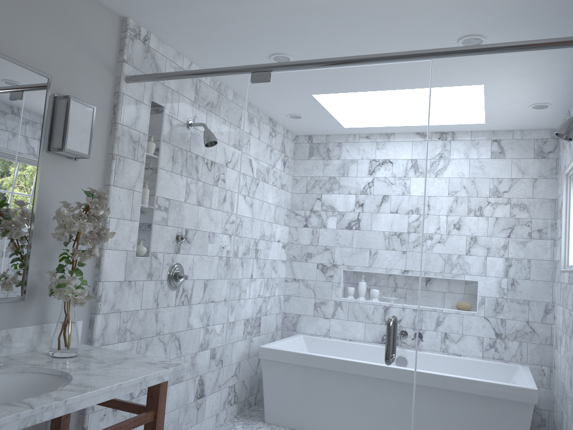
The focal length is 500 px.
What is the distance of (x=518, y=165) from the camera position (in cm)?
649

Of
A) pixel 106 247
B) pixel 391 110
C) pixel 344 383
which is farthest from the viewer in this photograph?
pixel 391 110

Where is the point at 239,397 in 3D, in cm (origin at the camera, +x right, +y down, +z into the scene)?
(-50, 193, 527)

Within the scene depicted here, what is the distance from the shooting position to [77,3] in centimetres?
233

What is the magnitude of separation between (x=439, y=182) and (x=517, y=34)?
4221mm

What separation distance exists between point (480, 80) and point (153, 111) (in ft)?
13.7

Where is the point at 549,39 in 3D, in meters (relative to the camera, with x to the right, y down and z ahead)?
(0.97, -0.65, 1.83)

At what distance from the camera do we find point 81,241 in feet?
7.07

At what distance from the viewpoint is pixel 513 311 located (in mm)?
5644

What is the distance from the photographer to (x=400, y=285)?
238 inches

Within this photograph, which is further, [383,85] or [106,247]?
[383,85]

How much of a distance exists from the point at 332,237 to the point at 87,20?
4.56 meters

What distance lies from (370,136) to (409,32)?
4.64m

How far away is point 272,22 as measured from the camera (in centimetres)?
252

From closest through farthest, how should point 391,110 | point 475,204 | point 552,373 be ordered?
1. point 552,373
2. point 475,204
3. point 391,110

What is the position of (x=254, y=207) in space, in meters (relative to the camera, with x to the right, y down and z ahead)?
(-0.41, -0.10, 6.37)

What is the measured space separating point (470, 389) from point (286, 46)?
3618 millimetres

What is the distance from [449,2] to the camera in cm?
221

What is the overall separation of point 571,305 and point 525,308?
2.25 ft

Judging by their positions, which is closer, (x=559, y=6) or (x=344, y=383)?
(x=559, y=6)

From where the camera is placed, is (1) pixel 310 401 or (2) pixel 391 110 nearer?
(1) pixel 310 401

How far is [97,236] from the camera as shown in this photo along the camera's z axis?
2079 mm

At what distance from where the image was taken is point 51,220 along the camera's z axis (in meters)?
2.24
